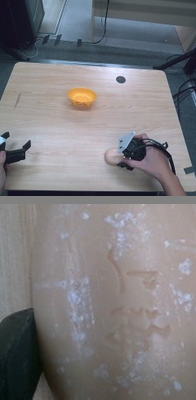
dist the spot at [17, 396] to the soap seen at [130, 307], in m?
The actual distance between the spot at [17, 396] and the soap seen at [130, 307] is close to 0.035 metres.
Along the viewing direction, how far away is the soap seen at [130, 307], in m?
The z-distance from the camera to the soap seen at [130, 307] is 0.071 metres.
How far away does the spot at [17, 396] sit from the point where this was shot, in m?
The camera is separated from the spot at [17, 396] by 0.071 metres.
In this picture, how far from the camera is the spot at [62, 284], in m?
From the viewpoint of this photo, the spot at [62, 284] is 0.075 metres away.
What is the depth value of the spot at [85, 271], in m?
The distance between the lens and the spot at [85, 271] is 0.074 metres.
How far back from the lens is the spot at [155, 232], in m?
The spot at [155, 232] has a depth from the camera of 0.073 metres.
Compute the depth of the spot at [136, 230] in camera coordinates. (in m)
Seen from the camera, the spot at [136, 230] lies at a depth of 0.073 metres.
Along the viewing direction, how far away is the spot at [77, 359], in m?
The photo places the spot at [77, 359] at a depth of 0.073 metres.
